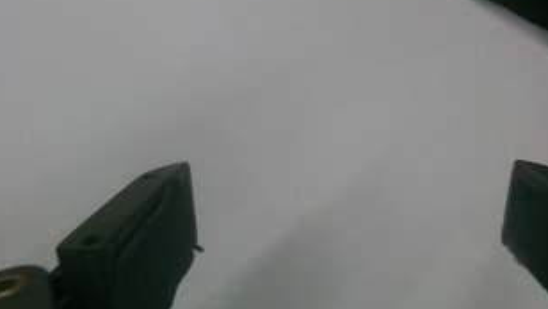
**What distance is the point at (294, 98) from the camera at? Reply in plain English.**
About 189mm.

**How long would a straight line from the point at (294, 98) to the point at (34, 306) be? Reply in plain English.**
147mm or so.

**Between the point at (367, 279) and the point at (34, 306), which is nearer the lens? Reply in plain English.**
The point at (34, 306), I think.

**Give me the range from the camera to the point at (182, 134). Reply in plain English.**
About 174mm from the camera.

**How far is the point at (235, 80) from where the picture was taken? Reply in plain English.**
194mm or so.

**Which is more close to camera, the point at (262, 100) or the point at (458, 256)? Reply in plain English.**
The point at (458, 256) sits closer.

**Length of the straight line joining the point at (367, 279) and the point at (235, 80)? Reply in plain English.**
113mm or so.

